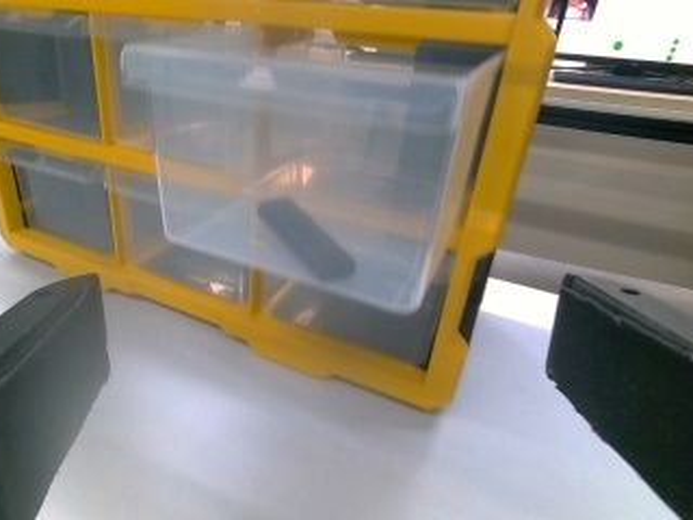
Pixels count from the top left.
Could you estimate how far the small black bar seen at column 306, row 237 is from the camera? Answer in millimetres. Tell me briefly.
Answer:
About 178 millimetres.
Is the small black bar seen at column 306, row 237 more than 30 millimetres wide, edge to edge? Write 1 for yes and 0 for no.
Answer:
0
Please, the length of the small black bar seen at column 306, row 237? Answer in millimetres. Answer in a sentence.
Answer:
It measures roughly 43 millimetres.
